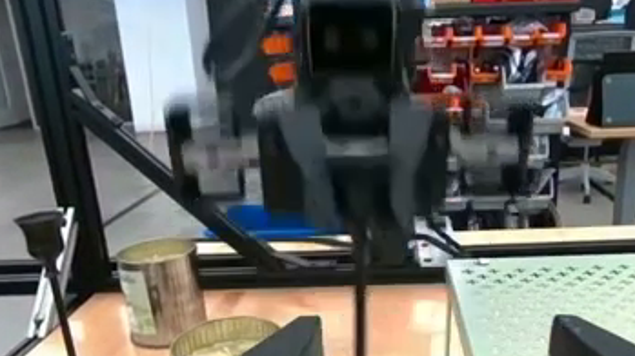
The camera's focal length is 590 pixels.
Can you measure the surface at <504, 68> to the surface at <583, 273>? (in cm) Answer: 196 cm
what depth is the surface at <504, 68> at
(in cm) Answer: 216 cm
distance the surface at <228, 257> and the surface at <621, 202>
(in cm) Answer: 229 cm
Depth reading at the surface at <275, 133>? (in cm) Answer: 28 cm
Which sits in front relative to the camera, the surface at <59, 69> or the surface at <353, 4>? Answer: the surface at <353, 4>
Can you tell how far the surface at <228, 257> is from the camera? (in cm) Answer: 75 cm
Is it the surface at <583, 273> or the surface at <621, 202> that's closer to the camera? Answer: the surface at <583, 273>
